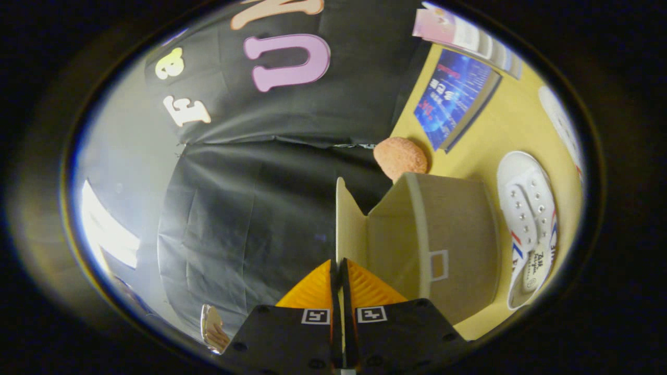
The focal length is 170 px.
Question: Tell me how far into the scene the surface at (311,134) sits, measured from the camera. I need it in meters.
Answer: 0.766 m

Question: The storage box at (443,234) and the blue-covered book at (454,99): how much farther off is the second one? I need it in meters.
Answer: 0.056 m

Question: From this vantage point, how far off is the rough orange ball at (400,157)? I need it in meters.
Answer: 0.400 m

